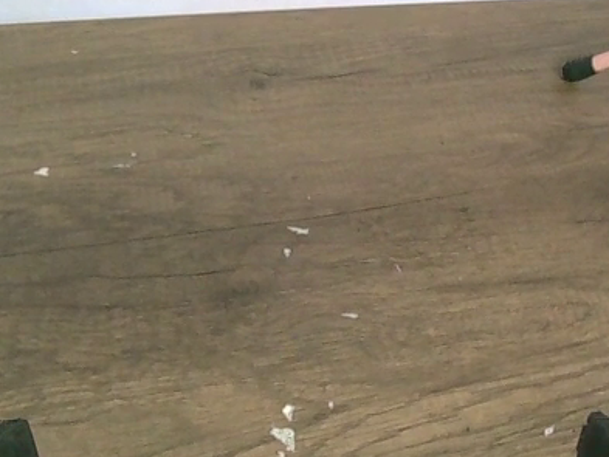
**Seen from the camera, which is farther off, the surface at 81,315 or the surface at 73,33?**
The surface at 73,33 is deeper.

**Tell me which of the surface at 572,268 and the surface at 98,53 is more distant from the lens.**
The surface at 98,53 is deeper.

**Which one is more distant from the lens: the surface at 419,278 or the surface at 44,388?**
The surface at 419,278 is further away.

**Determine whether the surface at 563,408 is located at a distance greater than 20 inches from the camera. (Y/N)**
N

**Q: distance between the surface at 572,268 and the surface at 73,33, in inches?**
About 17.2 inches.

